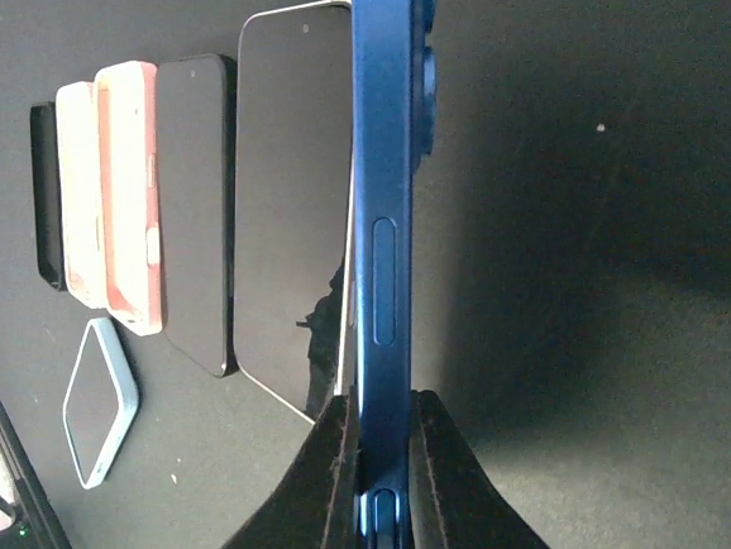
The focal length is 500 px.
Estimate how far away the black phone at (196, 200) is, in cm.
24.0
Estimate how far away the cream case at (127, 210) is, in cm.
29.1
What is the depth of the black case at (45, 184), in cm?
41.5
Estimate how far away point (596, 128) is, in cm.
11.2
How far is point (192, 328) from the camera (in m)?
0.249
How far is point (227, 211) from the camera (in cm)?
21.6
